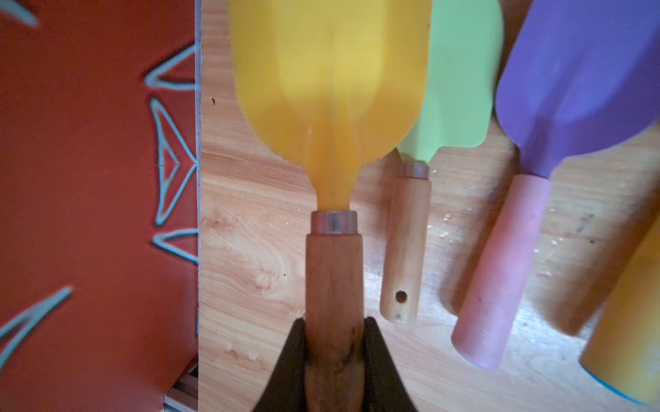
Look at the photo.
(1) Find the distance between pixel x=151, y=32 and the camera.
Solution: 7.4 in
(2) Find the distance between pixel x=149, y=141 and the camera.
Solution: 7.9 in
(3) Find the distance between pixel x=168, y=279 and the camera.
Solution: 9.6 in
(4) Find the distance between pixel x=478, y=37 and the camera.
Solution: 5.0 in
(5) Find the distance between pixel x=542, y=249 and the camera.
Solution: 5.5 in
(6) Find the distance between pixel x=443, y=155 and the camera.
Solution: 5.8 in
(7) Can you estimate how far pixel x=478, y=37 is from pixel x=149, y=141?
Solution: 10.0 in
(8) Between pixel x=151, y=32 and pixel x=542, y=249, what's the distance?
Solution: 12.6 in
